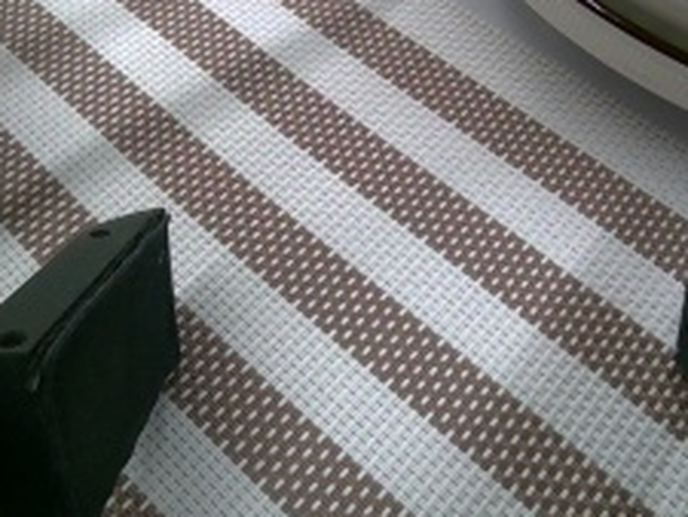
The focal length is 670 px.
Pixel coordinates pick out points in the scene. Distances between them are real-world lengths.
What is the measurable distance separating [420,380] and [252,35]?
0.248 ft

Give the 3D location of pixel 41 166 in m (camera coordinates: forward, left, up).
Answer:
(0.117, 0.053, 0.016)

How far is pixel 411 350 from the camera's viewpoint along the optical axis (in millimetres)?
103

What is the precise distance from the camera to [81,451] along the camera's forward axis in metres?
0.064

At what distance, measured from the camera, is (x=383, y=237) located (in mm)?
111

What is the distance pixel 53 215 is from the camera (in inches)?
4.45

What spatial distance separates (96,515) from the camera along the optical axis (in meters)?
0.067

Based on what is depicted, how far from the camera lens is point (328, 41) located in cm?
13.0

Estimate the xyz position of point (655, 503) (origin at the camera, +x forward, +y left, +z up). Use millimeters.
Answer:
(93, -44, -34)

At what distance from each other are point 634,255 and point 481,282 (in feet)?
0.088

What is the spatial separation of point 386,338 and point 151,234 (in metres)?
0.040

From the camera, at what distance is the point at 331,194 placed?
0.376ft

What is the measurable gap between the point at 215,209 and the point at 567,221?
6.0cm

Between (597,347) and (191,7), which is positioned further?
(191,7)

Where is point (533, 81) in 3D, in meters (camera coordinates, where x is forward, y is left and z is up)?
(0.125, -0.037, 0.034)

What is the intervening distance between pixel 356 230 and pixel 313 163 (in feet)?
0.050

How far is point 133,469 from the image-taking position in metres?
0.095

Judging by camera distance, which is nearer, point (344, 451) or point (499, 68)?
point (344, 451)

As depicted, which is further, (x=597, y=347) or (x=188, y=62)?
(x=188, y=62)

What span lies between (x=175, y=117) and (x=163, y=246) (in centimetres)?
4.4

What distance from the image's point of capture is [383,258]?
10.9 centimetres
